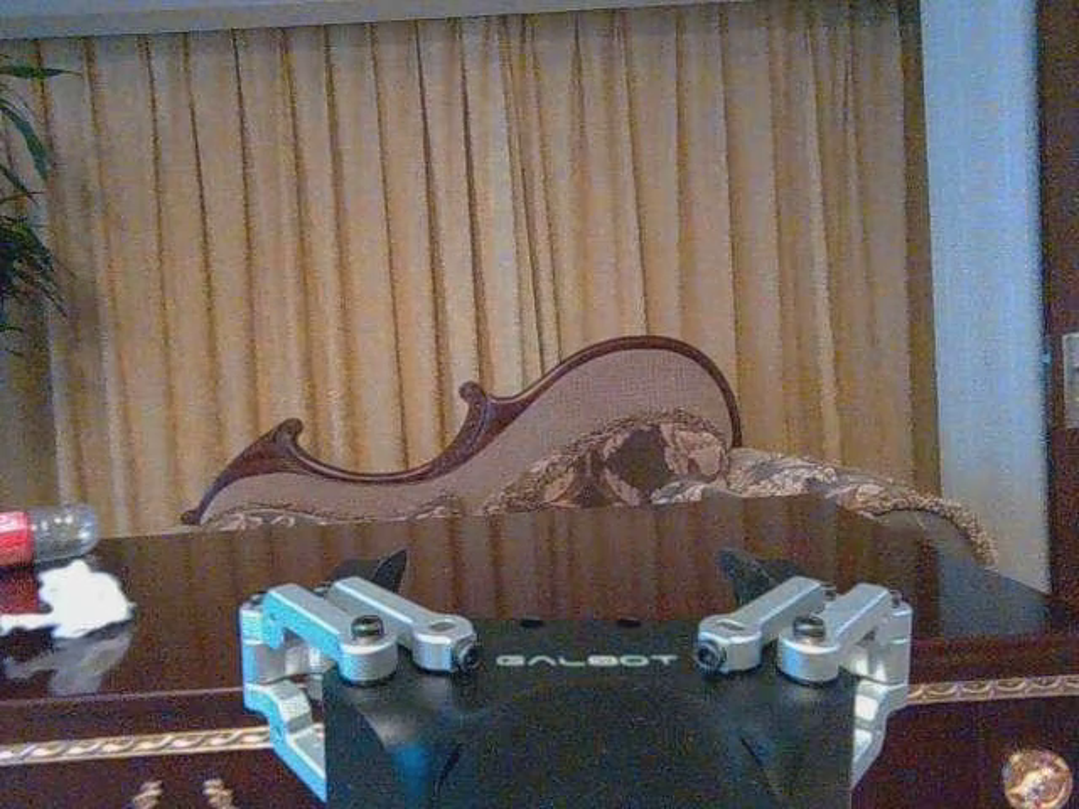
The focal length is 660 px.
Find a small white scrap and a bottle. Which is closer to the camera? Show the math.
Small white scrap: at (85, 597), depth: about 50.7 cm
Bottle: at (58, 531), depth: about 72.7 cm
Comparison: 50.7 < 72.7
Answer: small white scrap
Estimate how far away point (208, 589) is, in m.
0.595
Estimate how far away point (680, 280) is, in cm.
256.6
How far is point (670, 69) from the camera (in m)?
2.524
